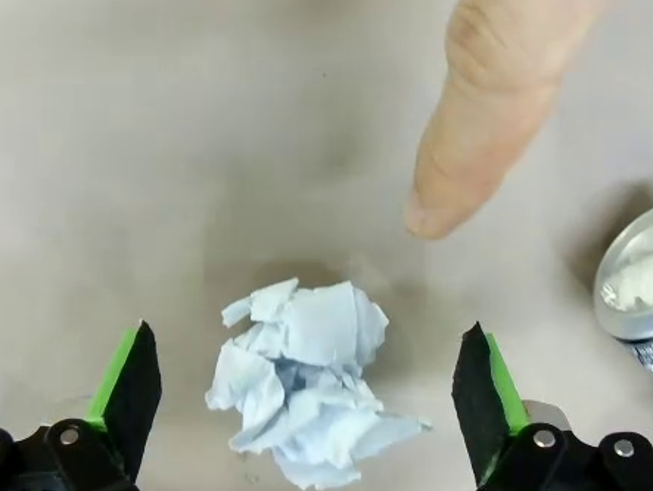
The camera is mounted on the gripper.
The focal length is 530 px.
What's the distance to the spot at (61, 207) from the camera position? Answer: About 151 mm
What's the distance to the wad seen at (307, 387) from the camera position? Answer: About 144 mm
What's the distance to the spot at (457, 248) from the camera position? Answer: About 163 mm
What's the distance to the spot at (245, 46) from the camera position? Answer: About 142 mm
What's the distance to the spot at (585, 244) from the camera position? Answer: About 166 mm
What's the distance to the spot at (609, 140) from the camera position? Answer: About 157 mm
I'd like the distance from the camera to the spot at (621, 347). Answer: About 179 mm
